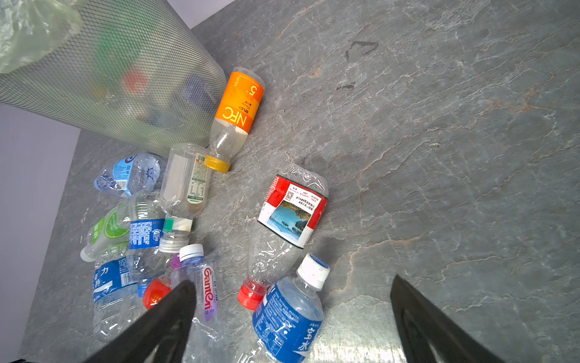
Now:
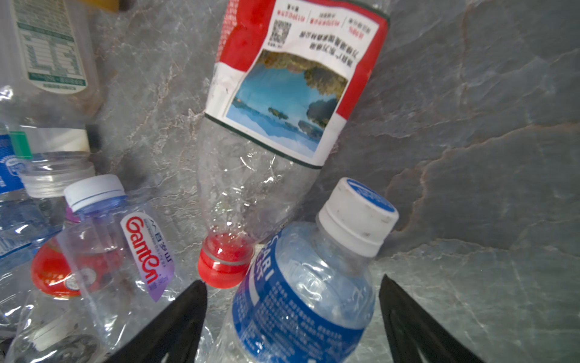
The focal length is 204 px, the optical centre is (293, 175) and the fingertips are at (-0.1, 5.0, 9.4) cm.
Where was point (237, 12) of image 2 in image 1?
[276, 185]
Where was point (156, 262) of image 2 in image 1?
[211, 297]
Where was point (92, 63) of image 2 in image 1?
[207, 190]
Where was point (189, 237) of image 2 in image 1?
[229, 289]
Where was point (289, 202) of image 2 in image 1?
[287, 265]
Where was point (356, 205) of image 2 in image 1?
[310, 262]
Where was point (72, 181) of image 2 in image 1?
[181, 245]
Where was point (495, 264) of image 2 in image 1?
[388, 312]
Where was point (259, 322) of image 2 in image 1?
[266, 314]
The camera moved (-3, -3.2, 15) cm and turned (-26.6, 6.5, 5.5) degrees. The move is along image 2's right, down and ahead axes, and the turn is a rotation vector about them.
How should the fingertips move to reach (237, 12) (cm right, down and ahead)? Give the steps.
Same point in image 1: (276, 185)
Lens distortion: small, but non-square pixels can throw off triangulation
Estimated depth ≈ 9.9 cm
Right of the camera ≈ -2.7 cm
Down from the camera ≈ -7.4 cm
Offset = (right, down, depth) − fingertips = (-2.7, -7.4, 9.9) − (-0.1, 5.0, 9.4) = (-2.6, -12.4, 0.5) cm
If I closed now, would that point be between the fingertips? no
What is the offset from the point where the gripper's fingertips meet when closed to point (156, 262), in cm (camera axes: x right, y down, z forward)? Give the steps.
Same point in image 1: (211, 297)
Lens distortion: small, but non-square pixels can throw off triangulation
Estimated depth ≈ 15.3 cm
Right of the camera ≈ -10.3 cm
Down from the camera ≈ 6.2 cm
Offset = (right, down, depth) − fingertips = (-10.3, 6.2, 15.3) − (-0.1, 5.0, 9.4) = (-10.2, 1.2, 5.9) cm
If I closed now, would that point be between the fingertips? no
